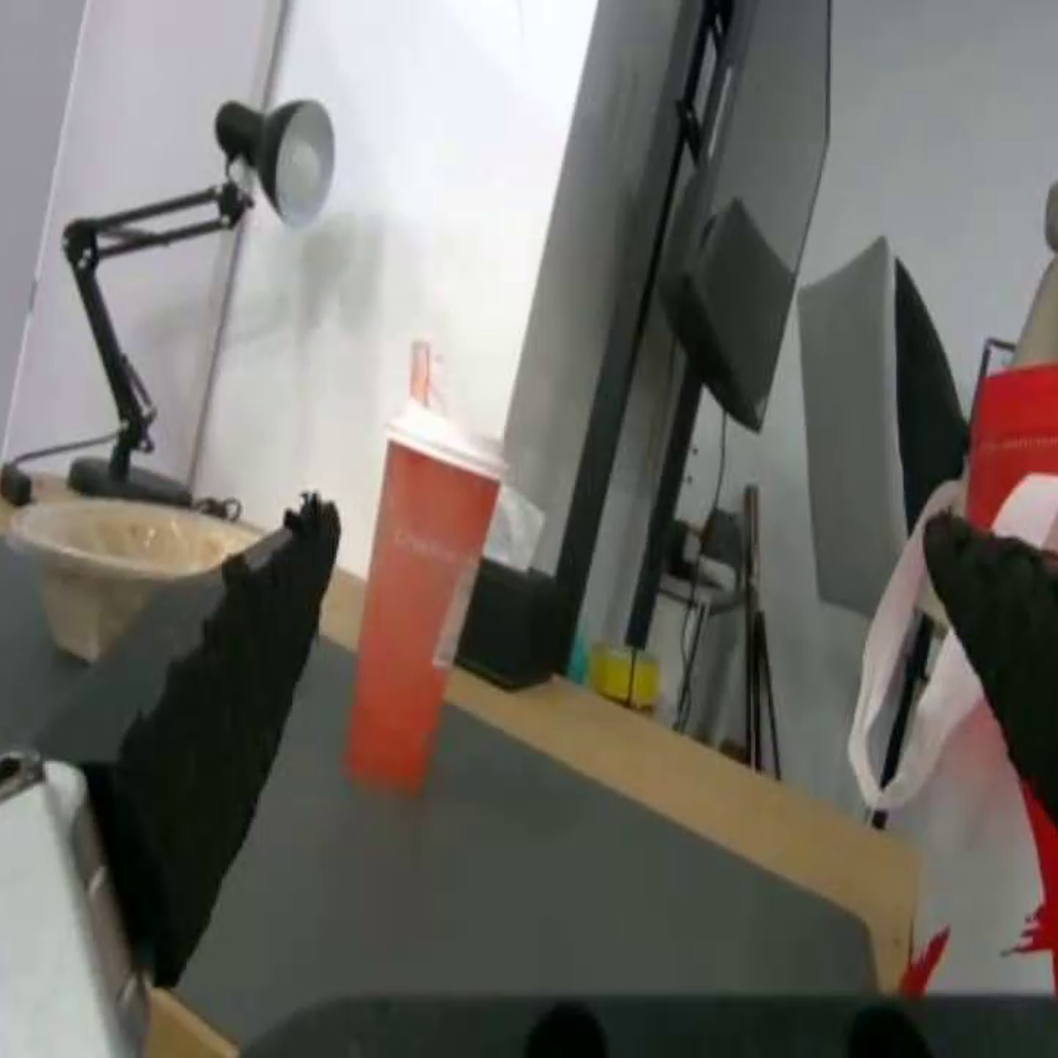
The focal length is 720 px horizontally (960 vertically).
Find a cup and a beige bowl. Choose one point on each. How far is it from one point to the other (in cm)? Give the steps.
Cup: at (444, 472), depth ≈ 44.4 cm
Beige bowl: at (97, 607), depth ≈ 46.7 cm
Offset across the image ≈ 24.3 cm
Depth offset = 46.7 − 44.4 = 2.3 cm
Total distance = √(offset across the image² + depth offset²) = √(24.3² + 2.3²) = 24.4 cm
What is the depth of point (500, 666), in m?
0.784
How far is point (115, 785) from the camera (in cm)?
7.1
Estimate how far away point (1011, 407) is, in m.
0.281
